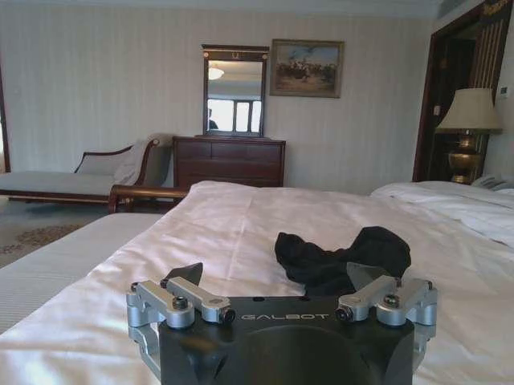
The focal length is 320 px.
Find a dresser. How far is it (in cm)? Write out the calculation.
Pixel: (245, 160)
Opposite edges: (173, 162), (283, 162)
Apparent size = 283 - 173 = 110 px
True size ~ 113.8 cm
Distance from the camera = focal length * true size / apparent size = 320 * 113.8 / 110 = 331.1 cm
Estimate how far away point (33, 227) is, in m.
2.880
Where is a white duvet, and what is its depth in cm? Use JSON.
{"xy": [74, 341], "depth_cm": 41.6}
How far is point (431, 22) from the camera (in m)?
3.448
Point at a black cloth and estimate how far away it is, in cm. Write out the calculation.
Pixel: (311, 266)
Opposite edges: (282, 265), (409, 257)
Apparent size = sqrt((409 - 282)**2 + (265 - 257)**2) = 127 px
True size ~ 24.6 cm
Distance from the camera = focal length * true size / apparent size = 320 * 24.6 / 127 = 62.0 cm
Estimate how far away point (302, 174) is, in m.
3.774
